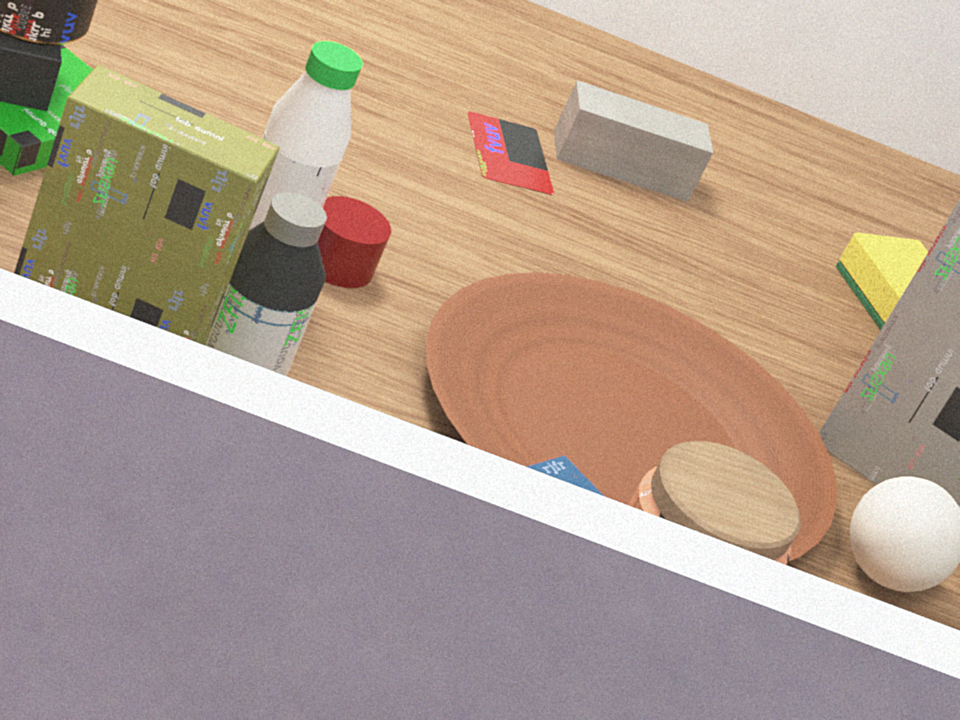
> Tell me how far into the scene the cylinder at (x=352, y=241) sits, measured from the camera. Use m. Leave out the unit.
1.27
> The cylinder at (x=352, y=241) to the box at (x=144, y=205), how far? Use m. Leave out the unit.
0.25
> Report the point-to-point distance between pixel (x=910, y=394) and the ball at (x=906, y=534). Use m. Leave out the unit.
0.12
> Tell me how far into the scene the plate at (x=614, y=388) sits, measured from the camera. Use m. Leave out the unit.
1.31
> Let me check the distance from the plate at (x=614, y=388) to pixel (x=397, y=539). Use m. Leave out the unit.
0.75
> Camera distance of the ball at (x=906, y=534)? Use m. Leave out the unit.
1.21
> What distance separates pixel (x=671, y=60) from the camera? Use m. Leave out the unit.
1.72
